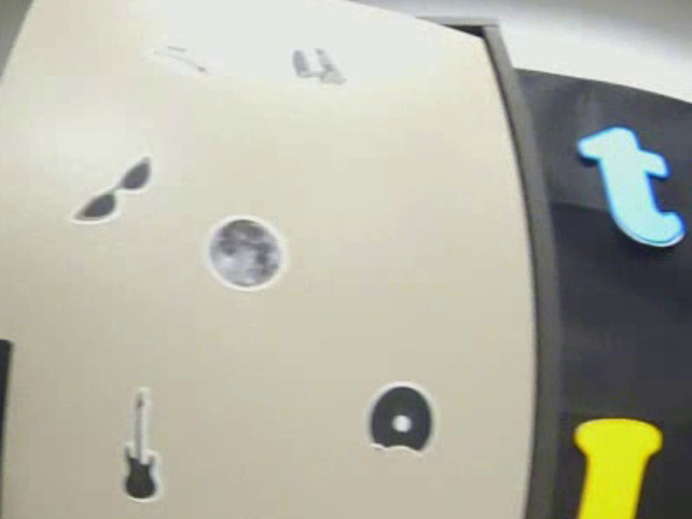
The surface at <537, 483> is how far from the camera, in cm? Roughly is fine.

30 centimetres

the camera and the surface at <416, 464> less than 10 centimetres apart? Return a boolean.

False

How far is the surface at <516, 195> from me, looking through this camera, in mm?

386 millimetres

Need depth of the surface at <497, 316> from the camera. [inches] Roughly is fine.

14 inches

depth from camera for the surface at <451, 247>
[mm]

361 millimetres

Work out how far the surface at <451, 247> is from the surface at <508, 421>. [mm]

129 millimetres

